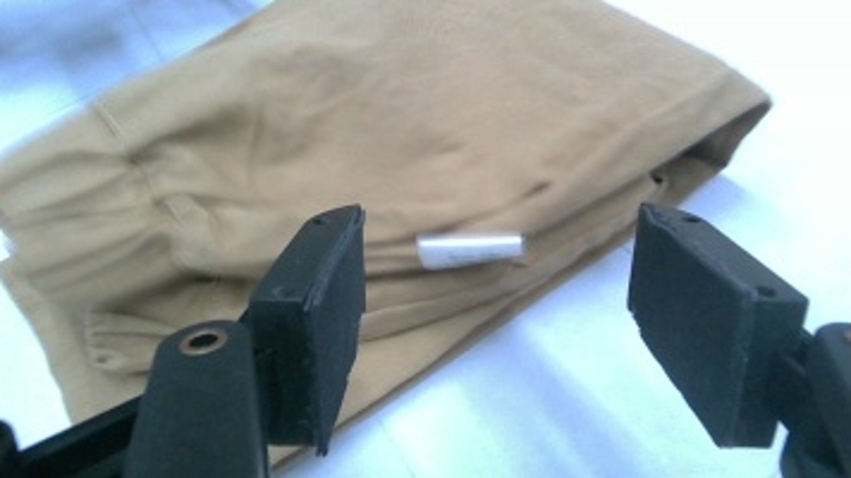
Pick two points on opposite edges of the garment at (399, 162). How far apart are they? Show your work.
Actual size ≈ 22.7 cm
Endpoints: (49, 352), (650, 27)
Size in pixels = √((650 − 49)² + (352 − 27)²) = 683 px
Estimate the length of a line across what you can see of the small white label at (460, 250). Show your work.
Actual size ≈ 3.1 cm
Endpoints: (419, 253), (526, 246)
Size in pixels = √((526 − 419)² + (253 − 246)²) = 107 px
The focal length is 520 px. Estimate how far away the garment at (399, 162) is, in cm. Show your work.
Distance from the camera = focal length × actual size / size in pixels = 520 × 22.7 / 683 = 17.3 cm
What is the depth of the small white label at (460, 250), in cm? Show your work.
Distance from the camera = focal length × actual size / size in pixels = 520 × 3.1 / 107 = 15.1 cm
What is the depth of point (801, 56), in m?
0.212
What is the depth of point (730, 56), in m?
0.219
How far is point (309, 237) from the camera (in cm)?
8.6
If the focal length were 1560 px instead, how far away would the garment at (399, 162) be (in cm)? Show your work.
Distance from the camera = focal length × actual size / size in pixels = 1560 × 22.7 / 683 = 51.8 cm
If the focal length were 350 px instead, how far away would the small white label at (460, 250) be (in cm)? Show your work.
Distance from the camera = focal length × actual size / size in pixels = 350 × 3.1 / 107 = 10.1 cm
